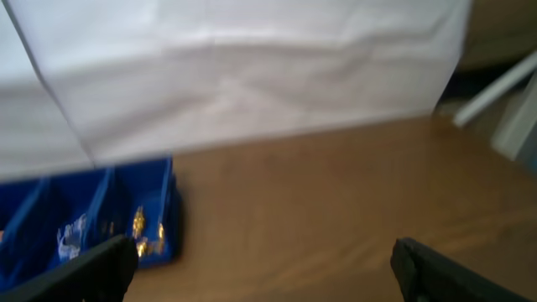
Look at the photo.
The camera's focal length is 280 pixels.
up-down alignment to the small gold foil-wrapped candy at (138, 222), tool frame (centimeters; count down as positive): 23.6
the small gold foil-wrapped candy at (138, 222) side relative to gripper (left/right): left
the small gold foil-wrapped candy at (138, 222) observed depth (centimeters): 44.5
